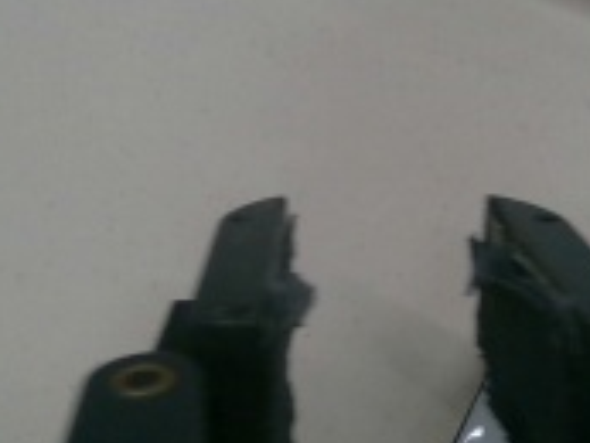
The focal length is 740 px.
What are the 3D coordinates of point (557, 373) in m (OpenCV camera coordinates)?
(0.026, 0.015, 0.074)

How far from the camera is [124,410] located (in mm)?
67

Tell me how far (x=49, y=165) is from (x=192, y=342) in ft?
0.327

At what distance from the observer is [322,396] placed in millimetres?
131

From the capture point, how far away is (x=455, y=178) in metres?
0.145

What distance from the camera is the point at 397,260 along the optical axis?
140 millimetres

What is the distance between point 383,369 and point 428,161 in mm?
43

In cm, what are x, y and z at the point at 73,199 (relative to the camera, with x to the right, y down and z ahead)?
(-4.6, -0.5, 15.7)

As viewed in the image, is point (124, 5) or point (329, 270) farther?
point (124, 5)

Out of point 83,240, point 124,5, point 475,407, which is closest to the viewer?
point 475,407

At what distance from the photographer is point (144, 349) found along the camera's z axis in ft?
0.459

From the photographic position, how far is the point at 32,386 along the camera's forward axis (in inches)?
5.53

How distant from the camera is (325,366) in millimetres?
133

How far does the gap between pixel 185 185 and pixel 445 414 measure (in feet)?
0.225

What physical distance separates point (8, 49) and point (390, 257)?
105 millimetres

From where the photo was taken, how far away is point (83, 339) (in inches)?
5.62

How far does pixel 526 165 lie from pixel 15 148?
0.357 feet

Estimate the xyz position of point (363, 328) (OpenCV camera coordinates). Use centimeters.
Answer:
(1.3, 2.0, 13.5)

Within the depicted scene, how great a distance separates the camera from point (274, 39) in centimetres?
16.6

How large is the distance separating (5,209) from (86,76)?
3.5cm

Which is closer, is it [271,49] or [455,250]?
[455,250]

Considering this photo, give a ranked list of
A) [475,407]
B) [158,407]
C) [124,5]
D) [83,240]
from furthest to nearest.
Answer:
1. [124,5]
2. [83,240]
3. [475,407]
4. [158,407]

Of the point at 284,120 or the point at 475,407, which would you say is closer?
the point at 475,407
